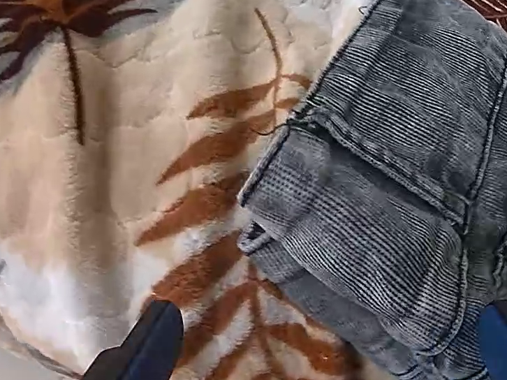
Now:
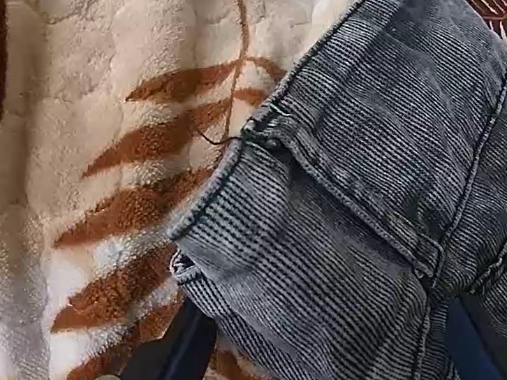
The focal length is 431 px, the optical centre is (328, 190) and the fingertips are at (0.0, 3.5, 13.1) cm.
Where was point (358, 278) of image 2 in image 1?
[397, 223]
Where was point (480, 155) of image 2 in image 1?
[494, 124]
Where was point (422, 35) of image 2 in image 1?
[425, 33]
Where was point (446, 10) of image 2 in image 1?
[444, 9]
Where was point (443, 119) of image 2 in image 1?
[454, 98]
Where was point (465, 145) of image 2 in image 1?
[478, 117]
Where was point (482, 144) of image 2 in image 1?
[495, 116]
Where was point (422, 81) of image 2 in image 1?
[430, 69]
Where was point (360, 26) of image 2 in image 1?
[371, 33]
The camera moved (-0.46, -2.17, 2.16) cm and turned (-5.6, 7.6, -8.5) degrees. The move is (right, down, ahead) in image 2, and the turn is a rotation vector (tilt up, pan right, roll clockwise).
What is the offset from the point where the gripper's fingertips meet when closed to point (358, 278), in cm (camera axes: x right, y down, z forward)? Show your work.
In image 1: (397, 223)
Lens distortion: small
With the camera's turn undone = (397, 223) rotated by (5.6, -7.6, 8.5) degrees = (337, 186)
Shift in y = 186 - 278 = -92 px
Pixels from centre = 186 - 190 = -4 px
Depth = (focal length × move down - pixels from centre × move ahead) / shift = (431 × (-2.17) - (-4) × 2.16) / (-92) = (-935.27 - (-8.64)) / (-92) = -926.63 / (-92) = 10.1 cm
Right of the camera = (x - centre x) × depth / focal length = (358 - 328) × 10.1 / 431 = 0.7 cm
Down from the camera = (y - centre y) × depth / focal length = (278 - 190) × 10.1 / 431 = 2.1 cm
From the fingertips = (right, down, depth) - fingertips = (0.7, 2.1, 10.1) - (0.0, 3.5, 13.1) = (0.7, -1.4, -3.0) cm
Is that point where the fingertips would close? no
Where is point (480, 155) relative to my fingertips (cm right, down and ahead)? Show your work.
In image 1: (494, 124)
Lens distortion: noticeable, but triangulation still works here
With the camera's turn undone = (494, 124) rotated by (5.6, -7.6, 8.5) degrees = (444, 105)
Shift in y = 105 - 155 = -50 px
Pixels from centre = 105 - 190 = -85 px
Depth = (focal length × move down - pixels from centre × move ahead) / shift = (431 × (-2.17) - (-85) × 2.16) / (-50) = (-935.27 - (-183.6)) / (-50) = -751.67 / (-50) = 15.0 cm
Right of the camera ≈ 5.6 cm
Down from the camera ≈ -1.3 cm
From the fingertips = (right, down, depth) - fingertips = (5.6, -1.3, 15.0) - (0.0, 3.5, 13.1) = (5.6, -4.8, 1.9) cm
Is that point where the fingertips would close? no
